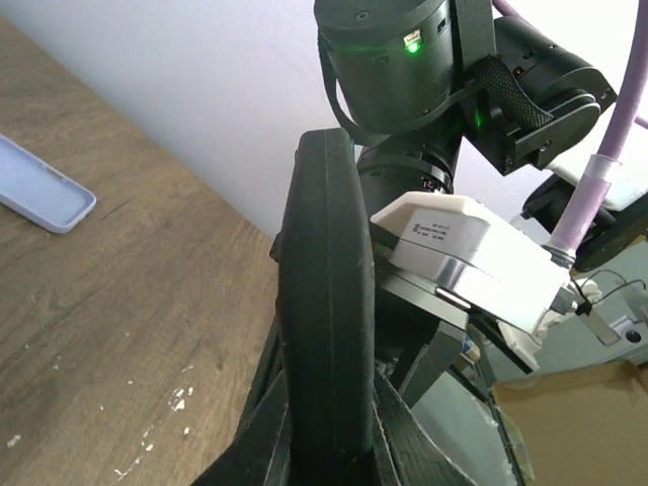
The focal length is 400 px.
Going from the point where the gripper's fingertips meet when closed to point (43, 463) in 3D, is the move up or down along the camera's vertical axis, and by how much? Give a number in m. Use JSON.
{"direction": "down", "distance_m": 0.117}

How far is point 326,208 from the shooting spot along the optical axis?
0.198 ft

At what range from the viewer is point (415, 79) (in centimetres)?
17.4

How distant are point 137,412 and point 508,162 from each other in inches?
13.83

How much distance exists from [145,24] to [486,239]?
71.7 cm

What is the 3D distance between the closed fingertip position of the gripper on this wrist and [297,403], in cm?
3.9

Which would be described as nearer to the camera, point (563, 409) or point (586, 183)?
point (586, 183)

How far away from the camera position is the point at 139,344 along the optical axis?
388 millimetres

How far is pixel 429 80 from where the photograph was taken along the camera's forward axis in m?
0.177

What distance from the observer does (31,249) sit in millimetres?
374

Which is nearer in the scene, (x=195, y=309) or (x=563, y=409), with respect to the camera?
(x=195, y=309)

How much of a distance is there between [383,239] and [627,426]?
10.238 ft

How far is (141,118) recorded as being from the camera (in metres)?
0.698

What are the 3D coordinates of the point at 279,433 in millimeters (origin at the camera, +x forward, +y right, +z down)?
(62, -8, 29)

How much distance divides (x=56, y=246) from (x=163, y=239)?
0.134 meters

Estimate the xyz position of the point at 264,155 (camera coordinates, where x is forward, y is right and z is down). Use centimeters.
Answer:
(71.3, -11.4, -16.4)

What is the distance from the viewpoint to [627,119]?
0.145m

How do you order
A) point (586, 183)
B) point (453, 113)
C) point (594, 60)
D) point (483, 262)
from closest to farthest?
point (483, 262)
point (586, 183)
point (453, 113)
point (594, 60)

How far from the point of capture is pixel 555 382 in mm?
3009

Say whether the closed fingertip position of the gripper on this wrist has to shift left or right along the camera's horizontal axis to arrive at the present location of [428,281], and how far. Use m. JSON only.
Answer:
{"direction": "right", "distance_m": 0.034}

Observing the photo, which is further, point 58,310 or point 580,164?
point 58,310

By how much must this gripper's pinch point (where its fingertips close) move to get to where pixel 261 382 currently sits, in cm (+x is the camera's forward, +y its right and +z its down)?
(36.8, -7.8, 12.4)

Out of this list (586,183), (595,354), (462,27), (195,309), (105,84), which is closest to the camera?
(586,183)

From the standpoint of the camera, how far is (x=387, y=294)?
0.176m

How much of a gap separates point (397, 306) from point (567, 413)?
323.6 cm

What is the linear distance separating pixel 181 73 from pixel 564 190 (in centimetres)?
60.1

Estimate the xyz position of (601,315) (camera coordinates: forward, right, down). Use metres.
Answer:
(0.817, 0.570, 0.143)
